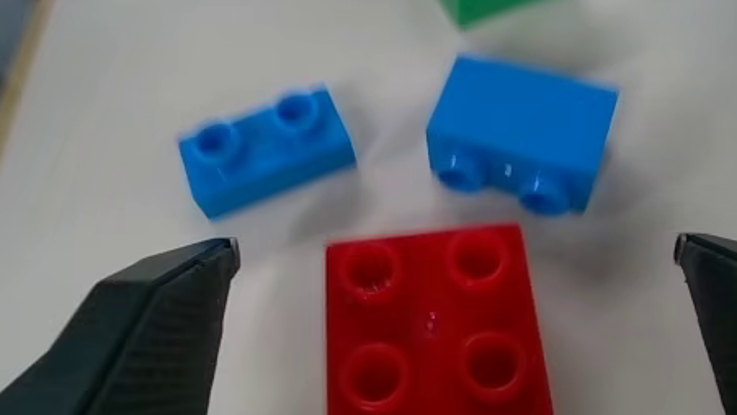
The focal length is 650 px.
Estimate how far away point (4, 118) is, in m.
0.15
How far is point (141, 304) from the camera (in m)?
0.07
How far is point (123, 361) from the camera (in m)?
0.06
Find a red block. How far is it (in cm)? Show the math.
Pixel: (437, 342)
Endpoints: (325, 354), (540, 333)
Span in the image = √((540 - 325)² + (354 - 333)²) = 216 px
Physical span ≈ 3.1 cm
Depth = focal length · physical span / span in the image = 650 · 3.1 / 216 = 9.3 cm
